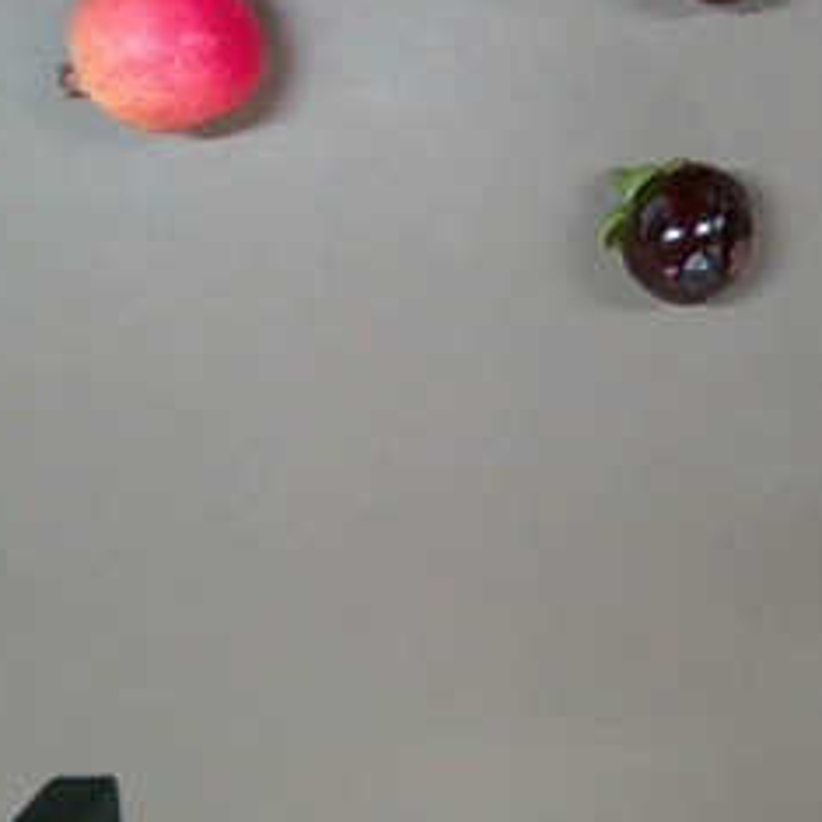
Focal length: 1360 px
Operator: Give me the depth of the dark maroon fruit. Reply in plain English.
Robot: 572 mm or so.
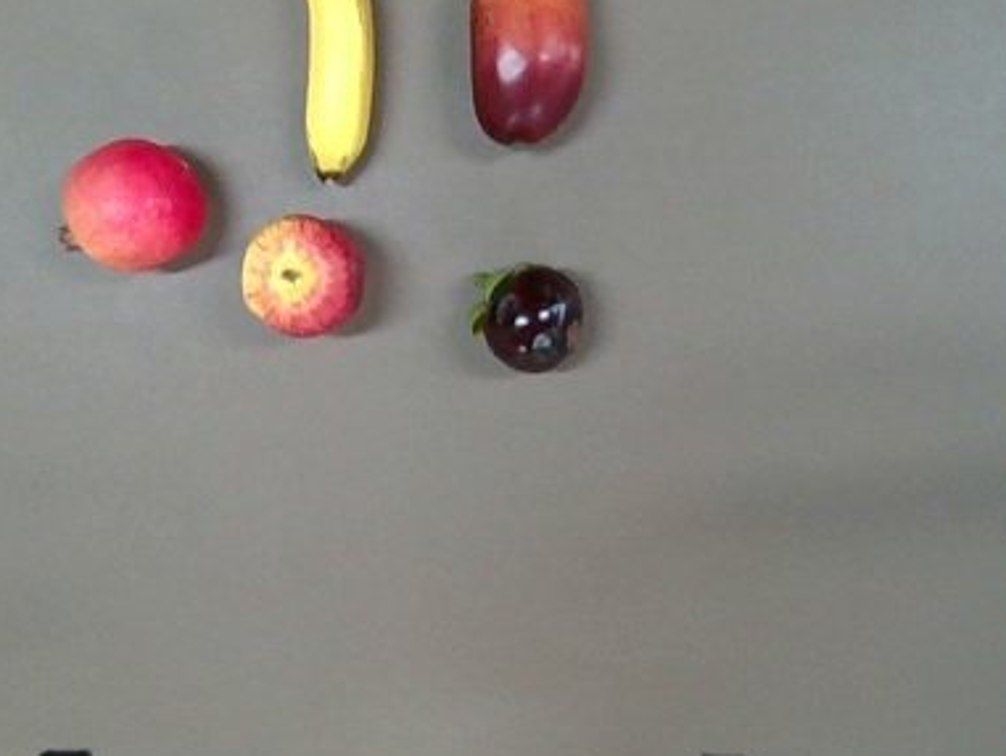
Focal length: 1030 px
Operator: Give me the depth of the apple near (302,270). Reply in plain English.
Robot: 571 mm or so.
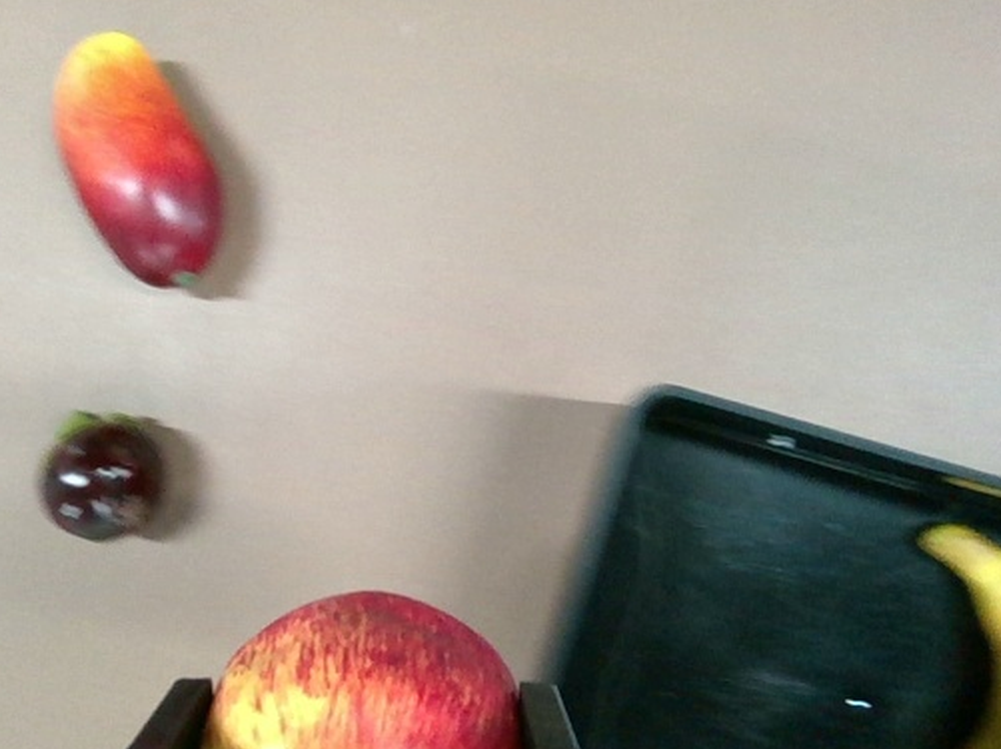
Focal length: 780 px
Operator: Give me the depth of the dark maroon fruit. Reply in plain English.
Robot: 365 mm or so.
